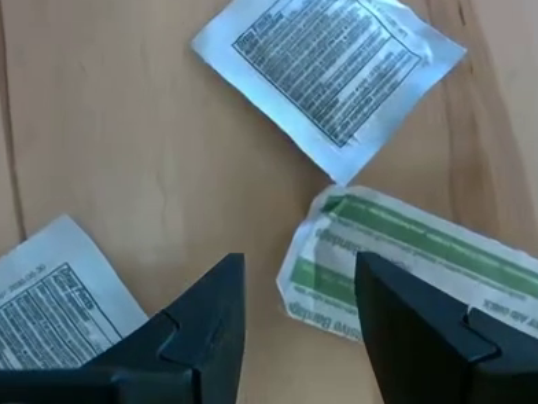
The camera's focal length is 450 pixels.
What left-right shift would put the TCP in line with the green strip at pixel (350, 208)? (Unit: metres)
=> Estimate: 0.012 m to the right.
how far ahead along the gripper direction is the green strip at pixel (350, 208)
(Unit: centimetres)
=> 1.9 cm or so.
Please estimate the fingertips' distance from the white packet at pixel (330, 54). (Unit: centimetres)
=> Roughly 6.1 cm.
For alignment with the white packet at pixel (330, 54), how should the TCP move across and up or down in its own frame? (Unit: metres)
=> It's 0.006 m to the right and 0.050 m up.
